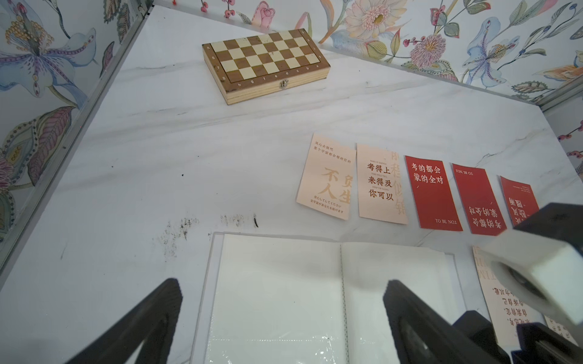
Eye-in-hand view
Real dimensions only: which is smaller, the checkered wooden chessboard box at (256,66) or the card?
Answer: card
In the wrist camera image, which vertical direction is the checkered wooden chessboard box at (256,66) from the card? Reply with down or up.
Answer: up
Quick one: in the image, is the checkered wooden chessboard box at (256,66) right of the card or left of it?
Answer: left
